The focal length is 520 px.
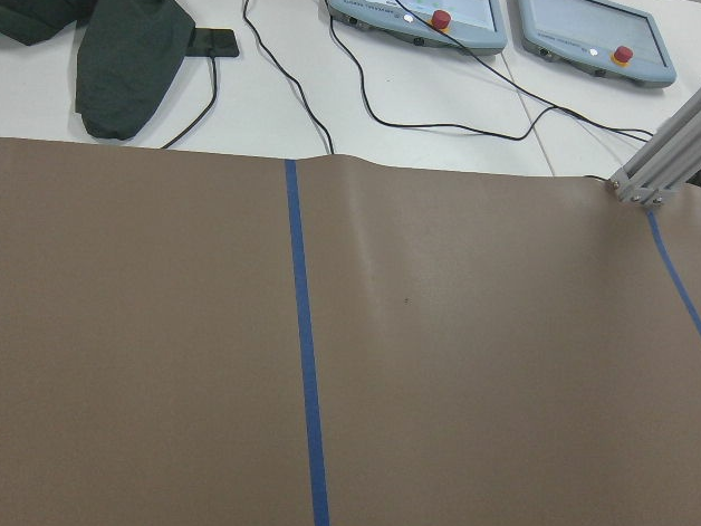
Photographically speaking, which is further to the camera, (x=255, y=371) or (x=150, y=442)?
(x=255, y=371)

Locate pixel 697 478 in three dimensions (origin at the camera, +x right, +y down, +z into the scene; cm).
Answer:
(28.3, 17.6, 42.1)

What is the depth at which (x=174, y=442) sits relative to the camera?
339 millimetres

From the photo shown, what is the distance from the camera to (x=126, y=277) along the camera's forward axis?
0.39 metres

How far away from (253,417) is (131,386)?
3.36 inches

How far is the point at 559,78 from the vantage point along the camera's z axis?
34.90 inches

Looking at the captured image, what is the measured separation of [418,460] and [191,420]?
0.16m

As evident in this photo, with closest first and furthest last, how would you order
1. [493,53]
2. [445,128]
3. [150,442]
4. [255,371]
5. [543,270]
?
[150,442] < [255,371] < [543,270] < [445,128] < [493,53]

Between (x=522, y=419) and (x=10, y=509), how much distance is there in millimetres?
353

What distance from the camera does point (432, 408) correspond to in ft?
1.30

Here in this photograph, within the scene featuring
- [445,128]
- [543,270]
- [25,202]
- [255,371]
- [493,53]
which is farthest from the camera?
[493,53]

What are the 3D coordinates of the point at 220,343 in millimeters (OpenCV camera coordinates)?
(-96, 59, 382)

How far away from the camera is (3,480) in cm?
30.5

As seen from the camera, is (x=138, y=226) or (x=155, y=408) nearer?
(x=155, y=408)

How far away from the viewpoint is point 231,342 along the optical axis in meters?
0.38

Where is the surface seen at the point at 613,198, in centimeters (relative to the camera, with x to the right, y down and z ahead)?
(29.5, -7.3, 58.1)

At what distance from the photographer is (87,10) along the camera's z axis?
2.156ft

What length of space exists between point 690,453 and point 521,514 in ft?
0.57

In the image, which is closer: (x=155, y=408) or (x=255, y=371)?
(x=155, y=408)

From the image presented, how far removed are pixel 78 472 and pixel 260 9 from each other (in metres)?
0.70

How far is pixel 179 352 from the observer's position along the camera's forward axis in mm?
371

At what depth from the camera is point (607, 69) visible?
0.90 meters

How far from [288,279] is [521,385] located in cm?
21.0
